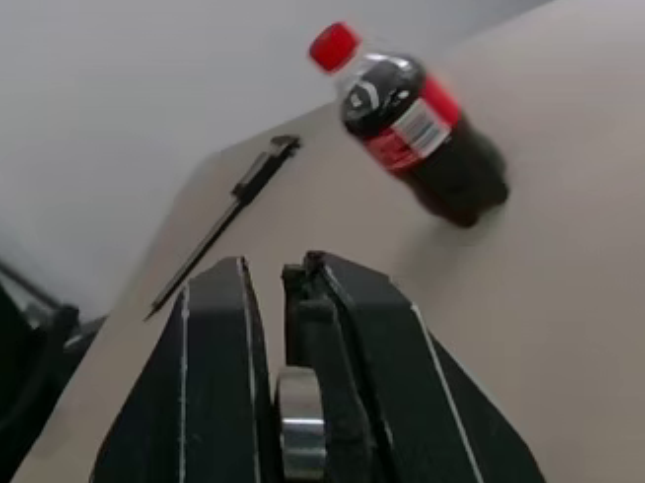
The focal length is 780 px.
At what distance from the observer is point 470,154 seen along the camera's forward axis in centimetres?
47.7

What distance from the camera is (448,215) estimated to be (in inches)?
19.83

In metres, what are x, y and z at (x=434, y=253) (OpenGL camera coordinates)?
(0.071, -0.007, -0.519)

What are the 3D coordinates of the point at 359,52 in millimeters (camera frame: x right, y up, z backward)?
(22, 111, -461)

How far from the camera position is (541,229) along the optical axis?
46.8 cm

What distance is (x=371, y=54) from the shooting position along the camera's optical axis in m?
0.47

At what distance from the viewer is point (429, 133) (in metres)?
0.46

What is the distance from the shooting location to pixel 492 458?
6.7 cm

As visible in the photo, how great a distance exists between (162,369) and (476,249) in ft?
1.43

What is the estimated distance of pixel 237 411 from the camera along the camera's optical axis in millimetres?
67

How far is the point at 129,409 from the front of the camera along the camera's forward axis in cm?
7.0

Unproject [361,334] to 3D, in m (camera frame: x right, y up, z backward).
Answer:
(0.004, -0.009, -0.075)

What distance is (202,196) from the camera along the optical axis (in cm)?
88.5
